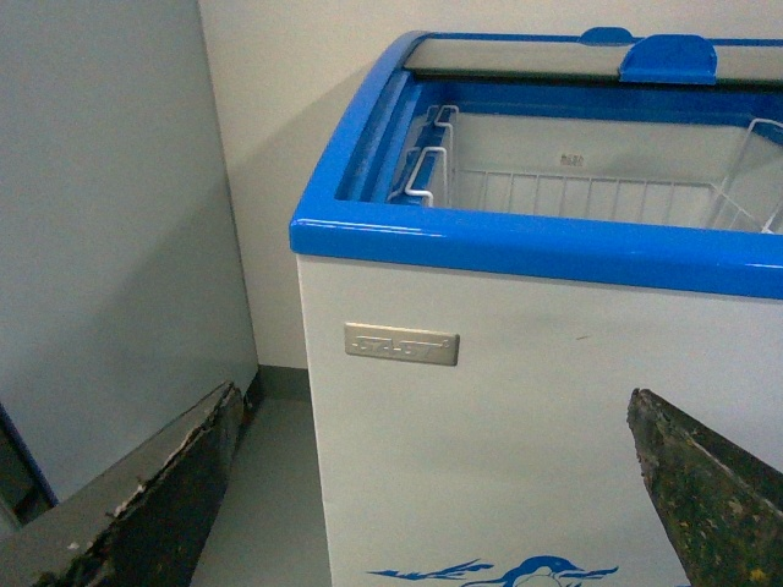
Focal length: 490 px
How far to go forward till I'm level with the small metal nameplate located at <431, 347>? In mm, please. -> 175 mm from the fingertips.
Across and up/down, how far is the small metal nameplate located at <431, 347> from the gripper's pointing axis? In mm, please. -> Go 17 mm right and 111 mm down.
